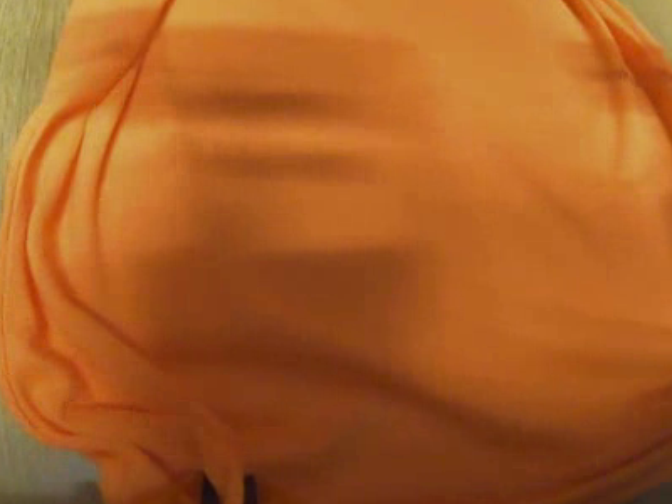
Input: Tell which is farther away: the point at column 351, row 385 or the point at column 535, row 88.
Output: the point at column 535, row 88
Input: Find the depth of the shirt at column 365, row 204. [cm]
Output: 19 cm
Input: What's the camera's distance to the point at column 644, row 346? [cm]
Output: 21 cm
